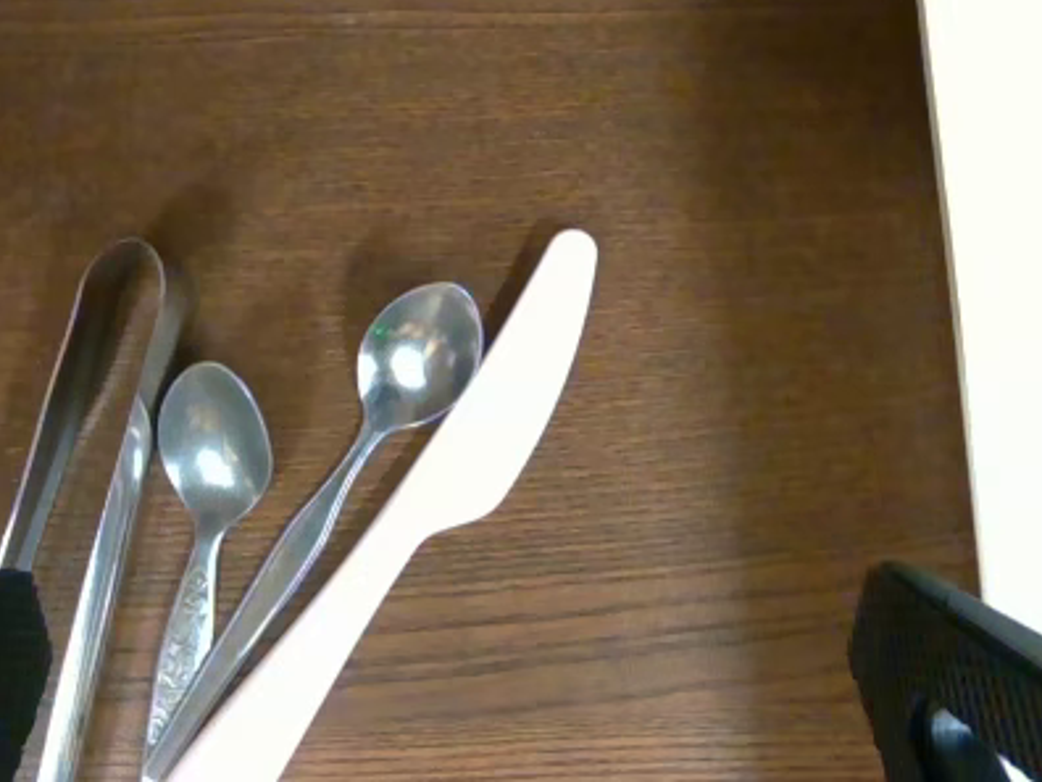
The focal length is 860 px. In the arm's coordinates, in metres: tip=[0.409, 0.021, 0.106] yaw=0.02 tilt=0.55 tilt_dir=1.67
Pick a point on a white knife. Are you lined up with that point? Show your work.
White knife: pixel (461, 477)
Going straight down, the gripper lands at: (471, 494)
Offset right in the picture ≈ -0.002 m
Offset up in the picture ≈ 0.003 m
Picture right, in the arm's axes = (cos(yaw), sin(yaw)) = (cos(0.02), sin(0.02)) = (1.000, 0.020)
Picture up, in the arm's axes = (-sin(yaw), cos(yaw)) = (-0.020, 1.000)
Move = offset right · picture right + offset up · picture up = -0.002 · (1.000, 0.020) + 0.003 · (-0.020, 1.000) = (-0.002, 0.003) m
New position = tip + move = (0.409, 0.021) + (-0.002, 0.003) = (0.407, 0.024) m
Distance to move = √((-0.002)² + 0.003²) = 0.004 m
Lined up (within 0.02 m)? 0.004 < 0.02, so yes
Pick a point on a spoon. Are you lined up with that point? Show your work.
Spoon: pixel (419, 351)
Going straight down, the gripper lands at: (471, 494)
Offset right in the picture ≈ -0.011 m
Offset up in the picture ≈ 0.033 m
Picture right, in the arm's axes = (cos(yaw), sin(yaw)) = (cos(0.02), sin(0.02)) = (1.000, 0.020)
Picture up, in the arm's axes = (-sin(yaw), cos(yaw)) = (-0.020, 1.000)
Move = offset right · picture right + offset up · picture up = -0.011 · (1.000, 0.020) + 0.033 · (-0.020, 1.000) = (-0.012, 0.033) m
New position = tip + move = (0.409, 0.021) + (-0.012, 0.033) = (0.397, 0.054) m
Distance to move = √((-0.012)² + 0.033²) = 0.035 m
Lined up (within 0.02 m)? 0.035 ≥ 0.02, so no
